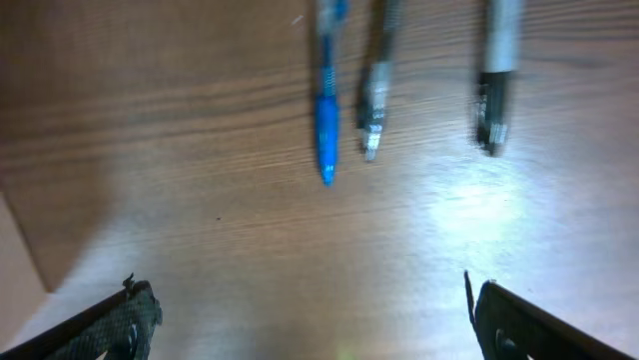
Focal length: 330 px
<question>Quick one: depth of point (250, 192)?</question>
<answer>21.5 cm</answer>
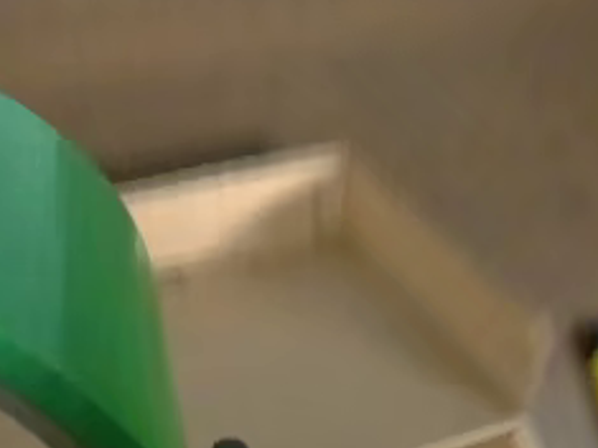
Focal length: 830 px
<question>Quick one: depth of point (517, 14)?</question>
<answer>48.9 cm</answer>
